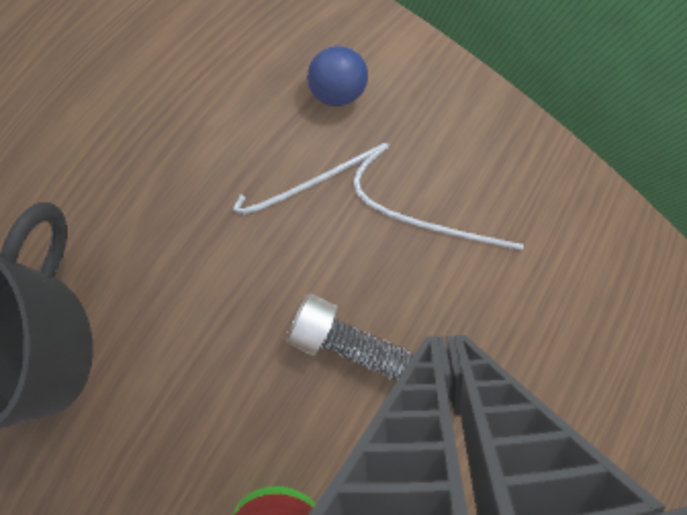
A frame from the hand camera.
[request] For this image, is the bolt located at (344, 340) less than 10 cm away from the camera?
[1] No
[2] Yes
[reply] [1]
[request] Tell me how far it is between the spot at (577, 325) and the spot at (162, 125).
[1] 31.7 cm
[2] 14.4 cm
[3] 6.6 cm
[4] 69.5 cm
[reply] [1]
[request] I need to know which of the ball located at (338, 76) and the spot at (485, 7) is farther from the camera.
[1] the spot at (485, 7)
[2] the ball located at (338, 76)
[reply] [1]
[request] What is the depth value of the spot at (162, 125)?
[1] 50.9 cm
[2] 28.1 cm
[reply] [2]
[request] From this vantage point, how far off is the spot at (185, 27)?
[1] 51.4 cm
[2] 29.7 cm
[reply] [2]
